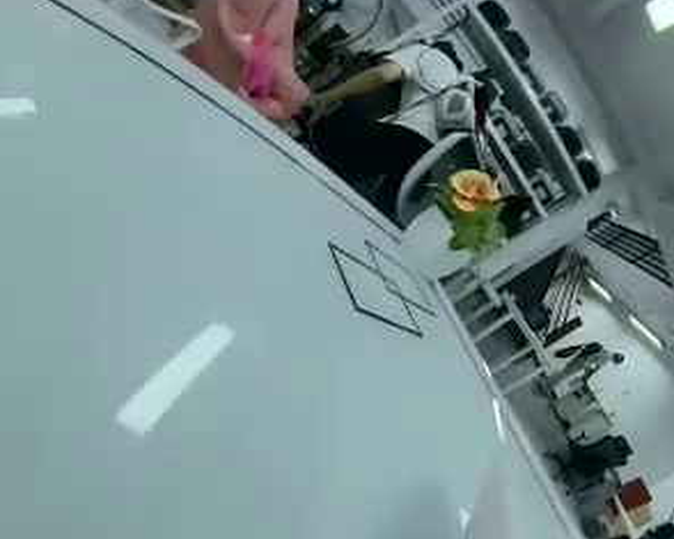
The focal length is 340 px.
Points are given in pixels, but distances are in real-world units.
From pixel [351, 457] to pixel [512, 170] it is 308.4 cm.
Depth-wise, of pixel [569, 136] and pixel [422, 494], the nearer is pixel [422, 494].
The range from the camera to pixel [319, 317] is 20.2 cm.
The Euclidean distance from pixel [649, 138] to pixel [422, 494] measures 408.2 cm.
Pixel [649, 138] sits 260.3 cm from the camera.
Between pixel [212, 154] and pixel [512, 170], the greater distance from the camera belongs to pixel [512, 170].
